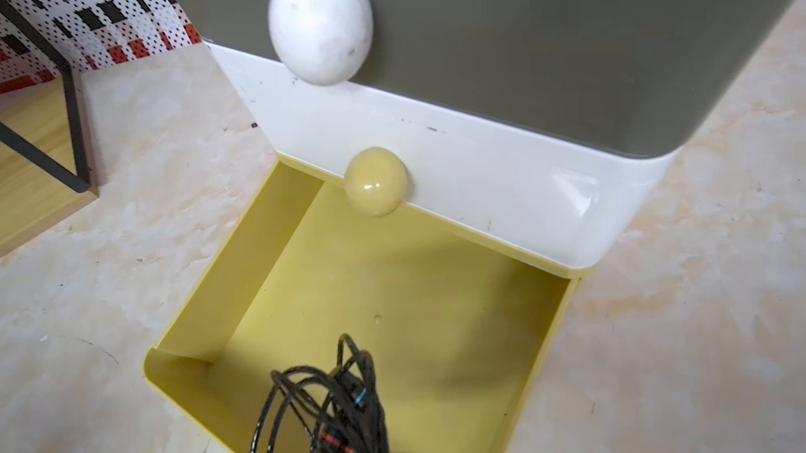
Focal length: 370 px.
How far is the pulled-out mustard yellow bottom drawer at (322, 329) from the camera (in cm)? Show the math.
Real span ≈ 20.8 cm
Edges: (203, 277), (516, 416)
Span in pixels = sqrt((516 - 203)^2 + (416 - 277)^2) = 342 px
Distance = focal length * real span / span in pixels = 370 * 20.8 / 342 = 22.5 cm
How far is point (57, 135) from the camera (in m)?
0.40
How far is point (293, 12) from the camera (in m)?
0.10
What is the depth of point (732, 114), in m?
0.26
